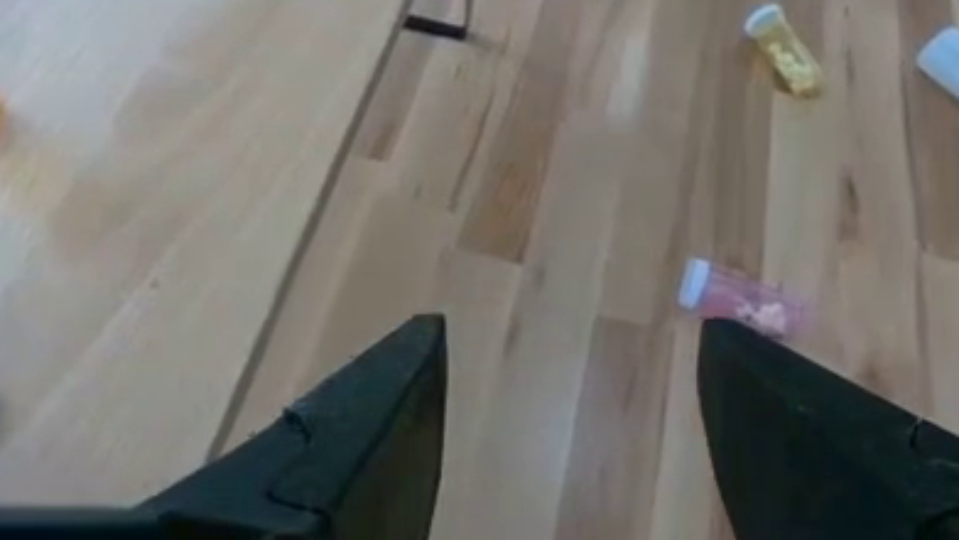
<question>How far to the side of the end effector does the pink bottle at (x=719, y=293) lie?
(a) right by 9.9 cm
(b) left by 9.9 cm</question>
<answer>(a) right by 9.9 cm</answer>
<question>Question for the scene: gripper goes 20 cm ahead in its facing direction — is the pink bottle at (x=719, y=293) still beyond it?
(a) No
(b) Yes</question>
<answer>(b) Yes</answer>
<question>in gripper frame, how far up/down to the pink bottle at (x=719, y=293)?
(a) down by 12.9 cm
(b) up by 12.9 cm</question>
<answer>(a) down by 12.9 cm</answer>
